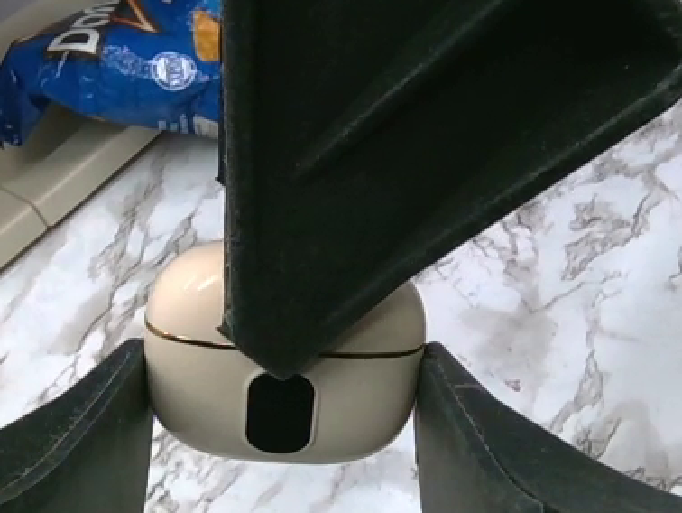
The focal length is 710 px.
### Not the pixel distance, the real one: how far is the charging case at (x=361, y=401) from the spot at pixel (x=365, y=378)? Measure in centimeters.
0.5 cm

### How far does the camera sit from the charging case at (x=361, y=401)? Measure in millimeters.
128 mm

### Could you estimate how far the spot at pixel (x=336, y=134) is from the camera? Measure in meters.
0.099 m

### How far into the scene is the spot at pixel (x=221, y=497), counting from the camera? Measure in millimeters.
349 mm

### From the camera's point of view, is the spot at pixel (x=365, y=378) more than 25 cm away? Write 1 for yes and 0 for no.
0

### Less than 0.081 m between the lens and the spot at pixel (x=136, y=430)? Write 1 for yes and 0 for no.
0

